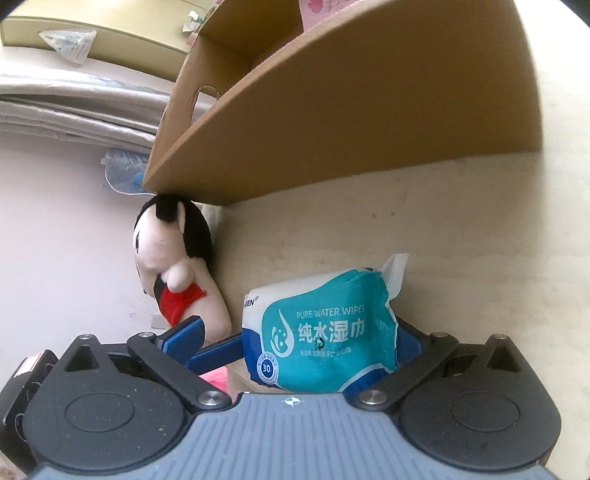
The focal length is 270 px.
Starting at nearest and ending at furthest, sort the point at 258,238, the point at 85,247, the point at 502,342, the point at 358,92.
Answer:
the point at 502,342
the point at 358,92
the point at 258,238
the point at 85,247

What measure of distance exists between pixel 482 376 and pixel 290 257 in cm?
20.1

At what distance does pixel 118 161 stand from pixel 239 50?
2.840ft

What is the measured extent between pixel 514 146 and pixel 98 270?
1.437 m

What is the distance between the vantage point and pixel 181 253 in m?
0.301

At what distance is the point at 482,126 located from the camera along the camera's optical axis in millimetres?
101

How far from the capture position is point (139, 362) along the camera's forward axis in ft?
0.225

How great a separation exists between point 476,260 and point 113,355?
0.174 m

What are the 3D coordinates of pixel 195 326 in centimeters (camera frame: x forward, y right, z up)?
(11.0, -4.1, -3.5)

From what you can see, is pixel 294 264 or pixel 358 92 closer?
pixel 358 92

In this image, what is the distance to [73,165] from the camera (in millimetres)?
869

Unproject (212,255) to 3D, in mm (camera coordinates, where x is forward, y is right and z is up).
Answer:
(356, -105, -13)

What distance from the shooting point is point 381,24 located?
6.1 cm

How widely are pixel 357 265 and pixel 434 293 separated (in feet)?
0.202

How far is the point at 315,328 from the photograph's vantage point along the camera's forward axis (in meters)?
0.113

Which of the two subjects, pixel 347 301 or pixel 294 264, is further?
pixel 294 264

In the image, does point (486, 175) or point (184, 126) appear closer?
point (486, 175)

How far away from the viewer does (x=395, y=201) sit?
0.175 metres

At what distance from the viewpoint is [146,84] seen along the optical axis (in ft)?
2.689

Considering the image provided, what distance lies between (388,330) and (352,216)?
4.30 inches

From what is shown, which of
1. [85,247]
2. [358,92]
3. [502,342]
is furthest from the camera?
[85,247]

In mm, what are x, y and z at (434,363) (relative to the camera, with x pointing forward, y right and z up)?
(67, 42, -35)

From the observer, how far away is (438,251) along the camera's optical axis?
0.484ft
